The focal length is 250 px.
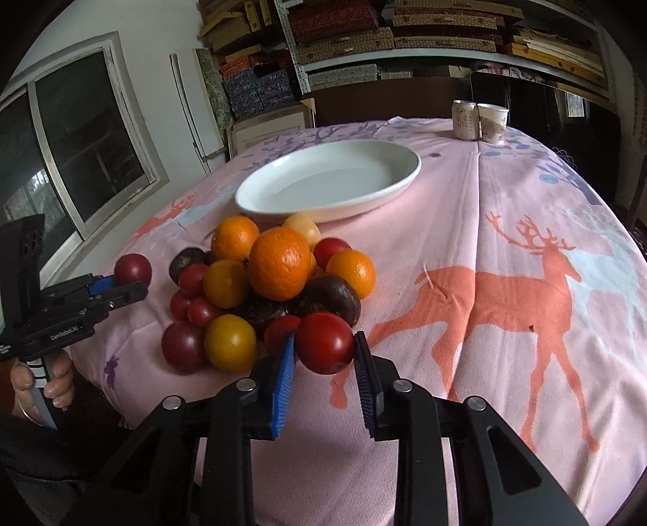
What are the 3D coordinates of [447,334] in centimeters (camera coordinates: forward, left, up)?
(13.9, -7.5, -3.6)

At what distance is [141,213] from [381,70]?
1.541 metres

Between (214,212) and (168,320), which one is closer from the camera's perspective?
(168,320)

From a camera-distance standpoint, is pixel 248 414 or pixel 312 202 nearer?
pixel 248 414

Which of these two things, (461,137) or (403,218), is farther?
(461,137)

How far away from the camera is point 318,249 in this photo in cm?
20.3

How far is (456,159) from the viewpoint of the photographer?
1.140 feet

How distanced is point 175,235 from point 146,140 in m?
1.270

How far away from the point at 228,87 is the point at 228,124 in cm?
29.8

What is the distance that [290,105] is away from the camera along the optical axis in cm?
122.4

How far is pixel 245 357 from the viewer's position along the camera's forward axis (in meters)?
0.143

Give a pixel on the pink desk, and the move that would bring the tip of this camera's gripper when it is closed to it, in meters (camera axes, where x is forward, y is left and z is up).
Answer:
(506, 202), offset (0.098, -0.211, 0.122)

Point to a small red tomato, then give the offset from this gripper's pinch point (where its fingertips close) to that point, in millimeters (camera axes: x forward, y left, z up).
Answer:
(326,342), offset (-20, 1, 7)

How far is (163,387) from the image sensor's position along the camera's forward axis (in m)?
0.142

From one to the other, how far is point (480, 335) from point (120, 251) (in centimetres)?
57.2

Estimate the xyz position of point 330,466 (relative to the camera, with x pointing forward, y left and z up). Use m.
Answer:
(0.093, -0.002, -0.091)

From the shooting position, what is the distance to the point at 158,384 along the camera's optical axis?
14.4 centimetres

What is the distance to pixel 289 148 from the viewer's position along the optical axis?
601mm

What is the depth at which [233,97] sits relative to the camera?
1.349m
